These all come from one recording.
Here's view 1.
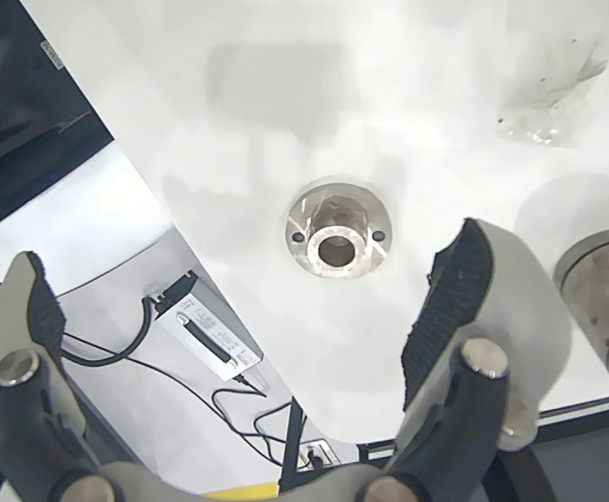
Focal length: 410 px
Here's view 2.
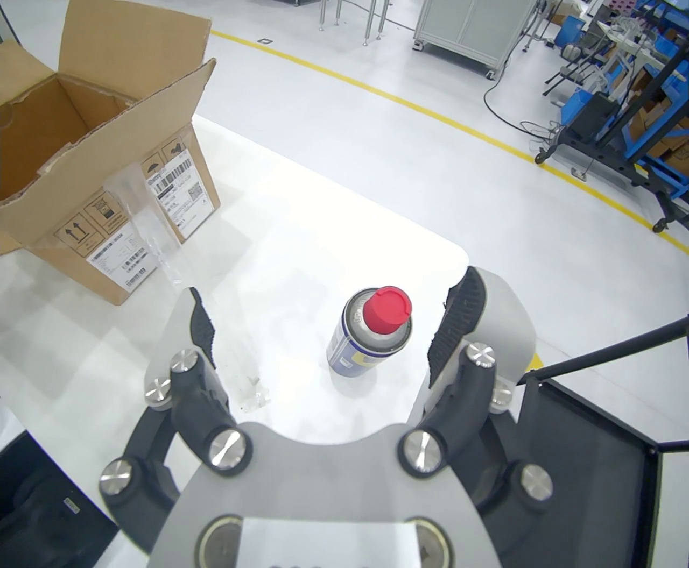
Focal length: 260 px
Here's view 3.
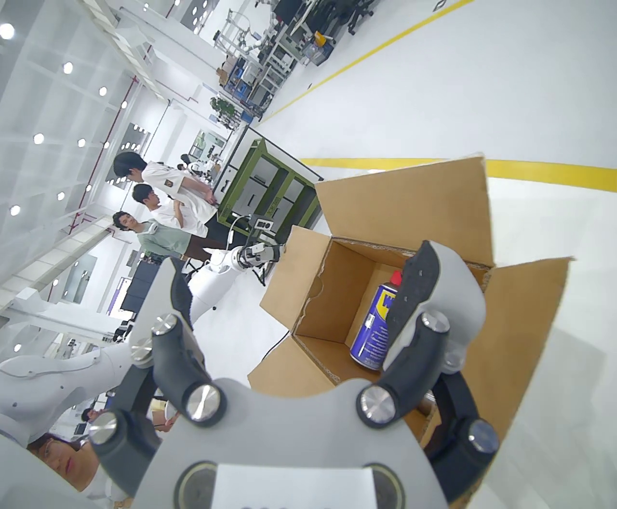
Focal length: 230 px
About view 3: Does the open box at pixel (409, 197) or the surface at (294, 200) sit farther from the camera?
The surface at (294, 200) lies farther out.

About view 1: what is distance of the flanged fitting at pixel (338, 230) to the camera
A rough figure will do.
206mm, roughly.

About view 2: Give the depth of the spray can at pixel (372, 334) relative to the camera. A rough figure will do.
Around 218mm.

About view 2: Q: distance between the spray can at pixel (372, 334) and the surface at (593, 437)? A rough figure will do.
My estimate is 680mm.

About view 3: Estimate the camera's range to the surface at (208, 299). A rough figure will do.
The camera is 662mm from the surface at (208, 299).

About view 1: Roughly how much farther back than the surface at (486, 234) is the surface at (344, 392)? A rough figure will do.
Estimated 187mm.

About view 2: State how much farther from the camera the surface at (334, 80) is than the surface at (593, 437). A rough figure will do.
The surface at (334, 80) is 1544mm farther back.

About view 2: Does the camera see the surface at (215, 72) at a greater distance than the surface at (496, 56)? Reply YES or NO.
NO

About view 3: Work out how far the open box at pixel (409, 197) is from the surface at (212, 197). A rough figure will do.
1796mm

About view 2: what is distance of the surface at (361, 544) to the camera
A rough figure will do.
I'd estimate 43mm.

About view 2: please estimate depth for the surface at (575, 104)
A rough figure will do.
Roughly 2074mm from the viewpoint.

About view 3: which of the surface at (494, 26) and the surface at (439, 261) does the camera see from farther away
Probably the surface at (494, 26).

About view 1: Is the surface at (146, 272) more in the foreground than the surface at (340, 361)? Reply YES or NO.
NO

